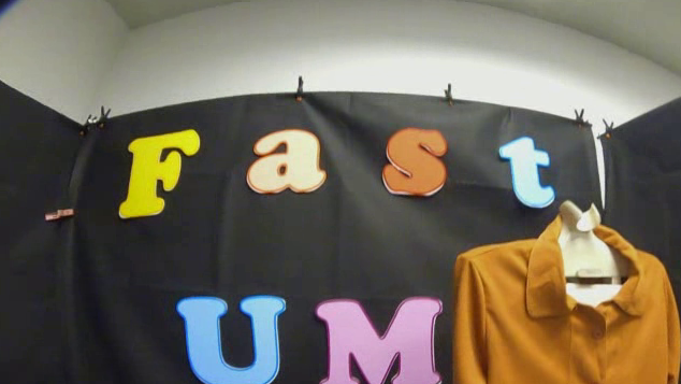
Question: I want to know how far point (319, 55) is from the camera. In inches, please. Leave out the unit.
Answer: 51

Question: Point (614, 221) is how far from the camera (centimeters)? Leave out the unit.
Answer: 106

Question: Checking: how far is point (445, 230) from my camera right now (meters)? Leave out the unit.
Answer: 1.02

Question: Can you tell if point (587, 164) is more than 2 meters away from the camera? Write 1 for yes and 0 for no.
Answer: 0

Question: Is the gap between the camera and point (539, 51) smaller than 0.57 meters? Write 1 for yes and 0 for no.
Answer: 0

